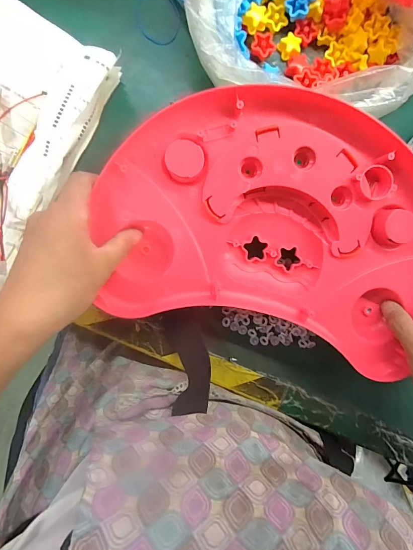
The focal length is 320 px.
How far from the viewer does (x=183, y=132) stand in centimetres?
27.2

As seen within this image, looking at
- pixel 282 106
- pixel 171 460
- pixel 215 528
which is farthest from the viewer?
pixel 282 106

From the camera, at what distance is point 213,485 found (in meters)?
0.19

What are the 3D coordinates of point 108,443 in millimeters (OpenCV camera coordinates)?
(-64, 111, 219)

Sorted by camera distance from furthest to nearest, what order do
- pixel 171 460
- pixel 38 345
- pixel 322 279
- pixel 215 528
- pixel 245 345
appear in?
pixel 245 345, pixel 322 279, pixel 38 345, pixel 171 460, pixel 215 528

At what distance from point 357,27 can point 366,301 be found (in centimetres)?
28.7

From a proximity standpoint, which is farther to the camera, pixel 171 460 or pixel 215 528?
pixel 171 460

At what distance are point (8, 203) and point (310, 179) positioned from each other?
0.897 feet

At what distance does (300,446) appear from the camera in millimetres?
309

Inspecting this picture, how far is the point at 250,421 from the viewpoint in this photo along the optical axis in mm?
296

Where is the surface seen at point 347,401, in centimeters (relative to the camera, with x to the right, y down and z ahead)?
(15.4, 13.6, 34.3)

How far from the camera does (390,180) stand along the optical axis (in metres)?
0.28

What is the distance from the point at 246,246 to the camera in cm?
30.6

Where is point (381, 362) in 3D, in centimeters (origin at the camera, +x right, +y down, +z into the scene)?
(17.8, 8.8, 31.6)

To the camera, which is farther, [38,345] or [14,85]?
[14,85]

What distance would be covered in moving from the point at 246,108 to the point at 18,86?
0.707 ft

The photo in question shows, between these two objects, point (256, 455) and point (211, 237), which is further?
point (211, 237)

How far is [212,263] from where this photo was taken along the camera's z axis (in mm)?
294

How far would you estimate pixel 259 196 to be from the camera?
1.011ft

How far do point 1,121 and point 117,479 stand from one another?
313 mm

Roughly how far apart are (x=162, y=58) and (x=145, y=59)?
0.70 inches

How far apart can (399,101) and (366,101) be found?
4.1 cm

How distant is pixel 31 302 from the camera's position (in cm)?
21.8
